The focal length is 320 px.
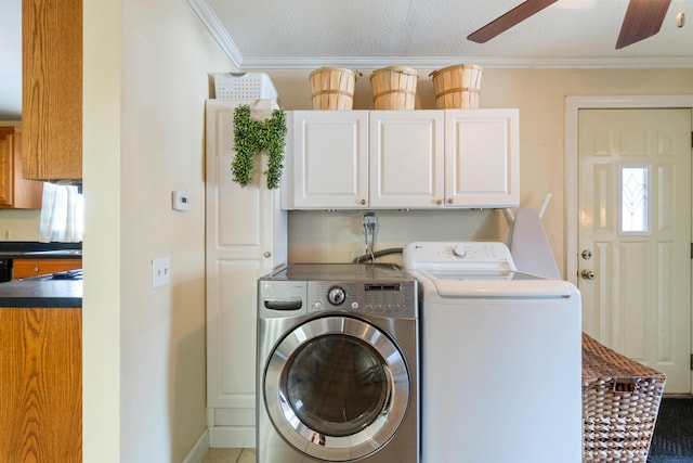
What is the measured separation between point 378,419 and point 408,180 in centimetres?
131

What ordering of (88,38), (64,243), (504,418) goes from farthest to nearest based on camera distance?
(64,243)
(504,418)
(88,38)

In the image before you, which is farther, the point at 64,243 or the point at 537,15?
the point at 64,243

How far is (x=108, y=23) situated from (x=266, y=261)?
3.94 ft

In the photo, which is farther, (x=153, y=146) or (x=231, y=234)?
(x=231, y=234)

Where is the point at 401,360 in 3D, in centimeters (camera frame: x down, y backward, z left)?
(56, -138, -24)

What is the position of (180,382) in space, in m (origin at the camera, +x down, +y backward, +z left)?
(0.73, -1.55, 0.81)

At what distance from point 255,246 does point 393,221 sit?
1012 mm

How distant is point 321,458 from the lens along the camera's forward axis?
54.4 inches

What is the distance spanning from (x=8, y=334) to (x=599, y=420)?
254cm

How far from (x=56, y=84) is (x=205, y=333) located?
131 centimetres

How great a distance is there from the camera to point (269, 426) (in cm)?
140

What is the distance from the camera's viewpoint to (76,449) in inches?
47.1

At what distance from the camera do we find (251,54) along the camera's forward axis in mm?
2229

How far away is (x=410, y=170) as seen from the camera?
1996 millimetres

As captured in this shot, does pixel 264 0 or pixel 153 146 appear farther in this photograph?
pixel 264 0

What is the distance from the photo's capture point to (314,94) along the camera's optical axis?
202 centimetres

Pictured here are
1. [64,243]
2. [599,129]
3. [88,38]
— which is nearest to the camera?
[88,38]

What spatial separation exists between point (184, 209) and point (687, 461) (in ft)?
9.69

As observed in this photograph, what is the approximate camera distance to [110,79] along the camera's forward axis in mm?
1128

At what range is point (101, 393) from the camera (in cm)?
113

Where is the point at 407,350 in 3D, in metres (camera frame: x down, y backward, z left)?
(0.52, -1.39, -0.27)

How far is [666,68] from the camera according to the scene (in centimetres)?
230
